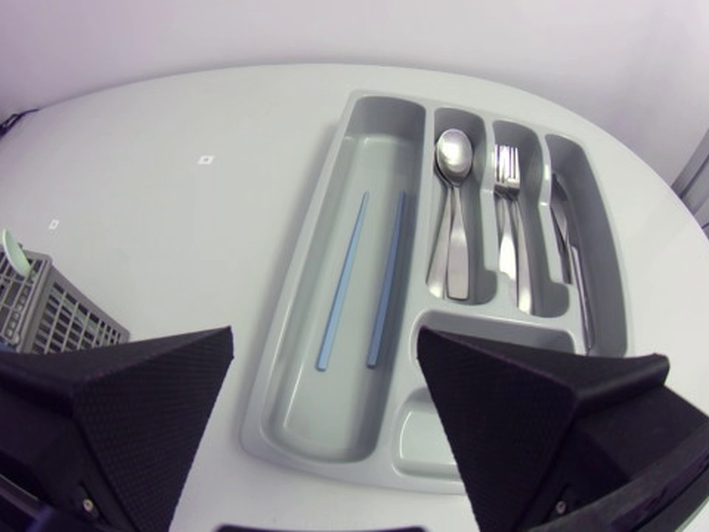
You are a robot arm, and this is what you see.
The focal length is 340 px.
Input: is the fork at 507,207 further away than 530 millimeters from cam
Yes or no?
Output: No.
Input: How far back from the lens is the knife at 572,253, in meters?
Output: 0.290
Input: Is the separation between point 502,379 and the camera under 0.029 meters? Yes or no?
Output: No.
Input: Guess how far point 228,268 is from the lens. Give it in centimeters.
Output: 28.3
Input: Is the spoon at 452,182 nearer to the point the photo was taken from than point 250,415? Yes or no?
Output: No.
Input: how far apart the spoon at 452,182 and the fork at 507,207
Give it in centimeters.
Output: 6.3
